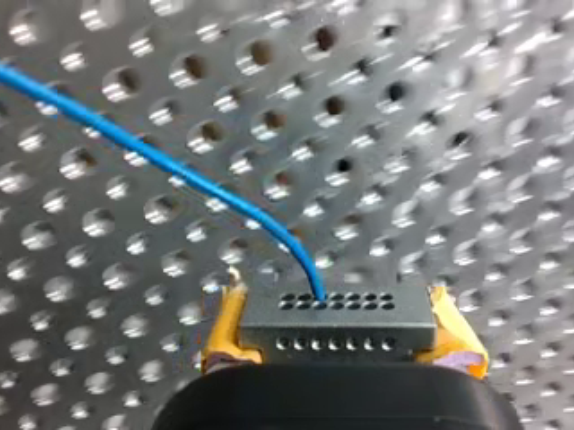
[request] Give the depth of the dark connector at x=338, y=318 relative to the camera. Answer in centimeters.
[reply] It's 11.3 centimeters away.
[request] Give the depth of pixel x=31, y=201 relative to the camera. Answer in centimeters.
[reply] It's 17.8 centimeters away.
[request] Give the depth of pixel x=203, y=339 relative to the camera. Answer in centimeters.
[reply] It's 19.9 centimeters away.
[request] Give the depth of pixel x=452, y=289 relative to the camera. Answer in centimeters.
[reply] It's 19.6 centimeters away.
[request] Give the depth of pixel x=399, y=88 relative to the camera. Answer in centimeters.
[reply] It's 16.9 centimeters away.
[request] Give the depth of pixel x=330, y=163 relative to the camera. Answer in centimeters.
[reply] It's 17.7 centimeters away.
